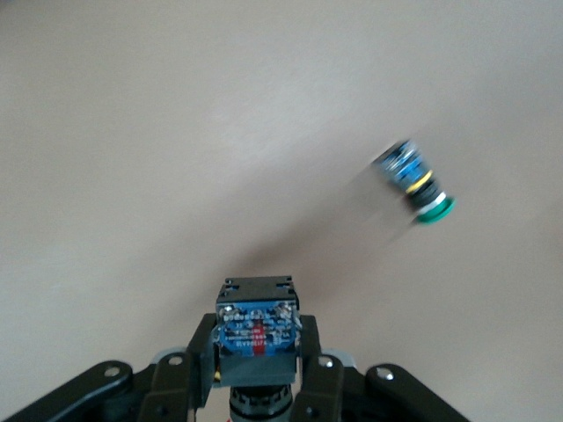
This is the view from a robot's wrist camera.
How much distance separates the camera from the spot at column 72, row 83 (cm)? 32.1 centimetres or so.
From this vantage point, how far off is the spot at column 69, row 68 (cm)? Somewhere near 31.9 centimetres.
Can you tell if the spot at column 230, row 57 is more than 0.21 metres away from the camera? Yes
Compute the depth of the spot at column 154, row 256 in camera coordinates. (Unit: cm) I'd estimate 34.5 centimetres.
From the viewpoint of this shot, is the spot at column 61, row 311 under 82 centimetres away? Yes
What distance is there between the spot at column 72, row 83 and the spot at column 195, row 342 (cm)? That's roughly 30.7 centimetres.
